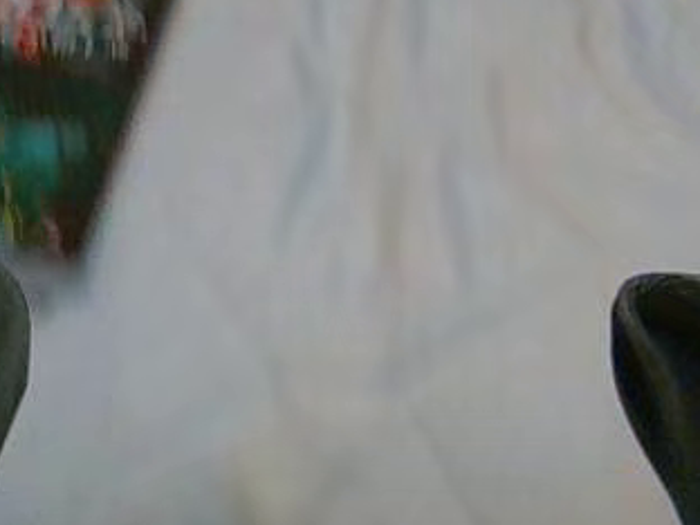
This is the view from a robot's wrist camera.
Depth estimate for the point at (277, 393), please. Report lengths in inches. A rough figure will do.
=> 10 in
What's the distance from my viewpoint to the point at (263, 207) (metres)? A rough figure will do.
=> 0.28 m
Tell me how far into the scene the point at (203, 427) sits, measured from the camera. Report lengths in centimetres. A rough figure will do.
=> 25 cm
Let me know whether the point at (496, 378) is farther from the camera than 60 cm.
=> no
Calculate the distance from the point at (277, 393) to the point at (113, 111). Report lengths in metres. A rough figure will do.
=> 0.11 m
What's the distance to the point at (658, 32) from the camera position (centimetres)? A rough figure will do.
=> 36 cm
